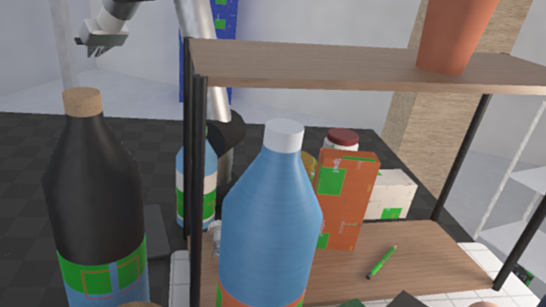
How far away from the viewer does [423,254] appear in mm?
646

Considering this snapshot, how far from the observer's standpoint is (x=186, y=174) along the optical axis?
55.2 cm

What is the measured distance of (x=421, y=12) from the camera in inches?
65.75

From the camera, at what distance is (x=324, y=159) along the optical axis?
1.789 ft

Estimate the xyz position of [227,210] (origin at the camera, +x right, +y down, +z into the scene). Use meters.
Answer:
(-0.039, 0.048, 0.308)

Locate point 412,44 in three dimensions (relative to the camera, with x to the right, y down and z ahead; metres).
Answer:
(0.607, -0.477, 1.726)

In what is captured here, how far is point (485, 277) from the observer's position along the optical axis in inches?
24.23

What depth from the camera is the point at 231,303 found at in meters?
0.332

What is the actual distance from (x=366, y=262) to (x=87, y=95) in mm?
489

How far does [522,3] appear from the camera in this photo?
154.7 centimetres

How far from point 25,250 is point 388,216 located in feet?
2.102

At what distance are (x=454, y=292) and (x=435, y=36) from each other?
39.3 cm

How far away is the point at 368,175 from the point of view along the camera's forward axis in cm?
56.1

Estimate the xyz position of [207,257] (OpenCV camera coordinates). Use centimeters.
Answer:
(-10.3, 16.3, 56.9)

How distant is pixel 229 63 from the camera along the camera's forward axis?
0.381 metres
